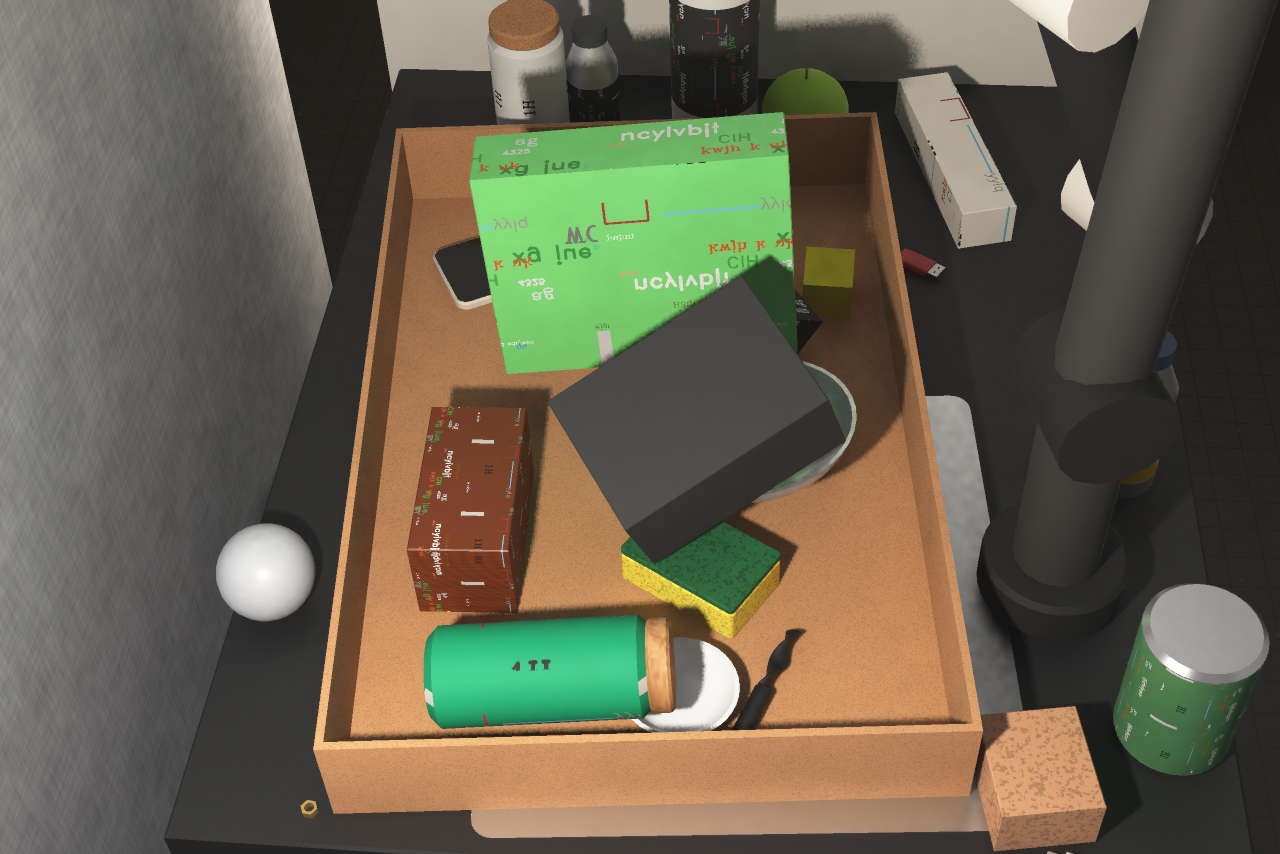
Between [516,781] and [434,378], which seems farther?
[434,378]

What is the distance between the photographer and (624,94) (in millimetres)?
1581

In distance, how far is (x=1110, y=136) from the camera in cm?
106.9

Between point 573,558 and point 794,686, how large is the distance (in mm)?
186

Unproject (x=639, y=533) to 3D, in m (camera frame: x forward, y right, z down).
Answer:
(1.098, 0.000, 0.068)

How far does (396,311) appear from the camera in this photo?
1370mm

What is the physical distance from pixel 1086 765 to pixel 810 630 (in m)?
0.209

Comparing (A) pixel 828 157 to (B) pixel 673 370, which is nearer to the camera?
(B) pixel 673 370

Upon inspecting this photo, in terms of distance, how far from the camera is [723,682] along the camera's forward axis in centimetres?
112.5

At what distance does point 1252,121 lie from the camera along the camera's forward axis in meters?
3.006

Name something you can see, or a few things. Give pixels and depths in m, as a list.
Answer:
- jar [549, 671]: 1.055 m

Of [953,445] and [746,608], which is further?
[953,445]

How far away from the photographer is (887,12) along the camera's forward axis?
5.007 feet

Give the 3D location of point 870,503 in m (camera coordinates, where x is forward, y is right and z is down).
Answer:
(1.238, 0.166, 0.055)

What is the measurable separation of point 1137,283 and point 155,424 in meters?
0.781

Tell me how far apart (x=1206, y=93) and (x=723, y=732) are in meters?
0.453

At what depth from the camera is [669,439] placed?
109.7 centimetres

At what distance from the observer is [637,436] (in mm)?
1103
